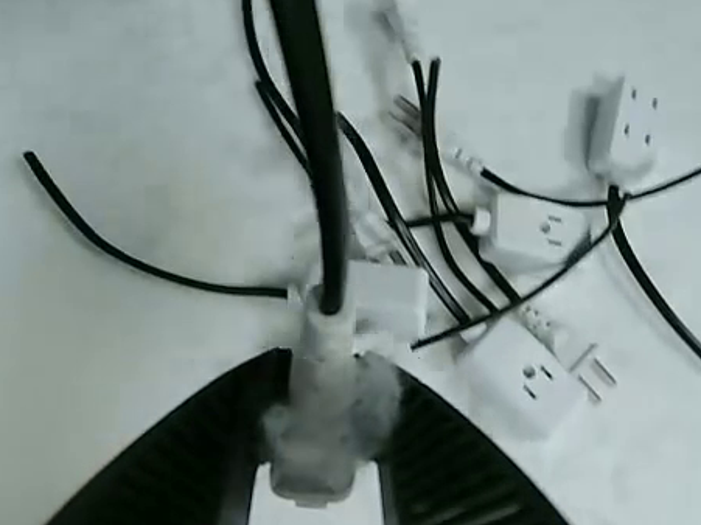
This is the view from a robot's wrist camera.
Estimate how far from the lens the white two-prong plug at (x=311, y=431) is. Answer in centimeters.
Estimated at 11.9 centimeters.

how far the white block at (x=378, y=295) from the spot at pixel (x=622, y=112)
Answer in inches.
My estimate is 6.4 inches.

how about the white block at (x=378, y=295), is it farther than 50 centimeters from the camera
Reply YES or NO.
NO.

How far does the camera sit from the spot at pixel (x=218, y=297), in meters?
Looks like 0.291 meters.

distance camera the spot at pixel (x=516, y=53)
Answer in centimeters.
I'd say 37.1 centimeters.

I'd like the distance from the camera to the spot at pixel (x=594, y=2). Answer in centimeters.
I'd say 39.5 centimeters.

